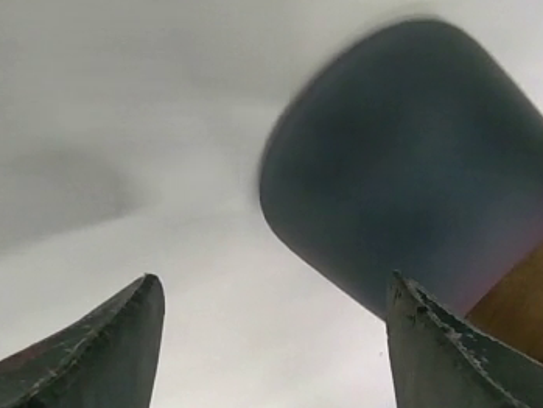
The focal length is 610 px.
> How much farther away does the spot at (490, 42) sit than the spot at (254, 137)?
4.5 centimetres.
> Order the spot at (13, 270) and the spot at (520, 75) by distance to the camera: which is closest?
The spot at (13, 270).
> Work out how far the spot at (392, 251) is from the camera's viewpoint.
16.1 centimetres.
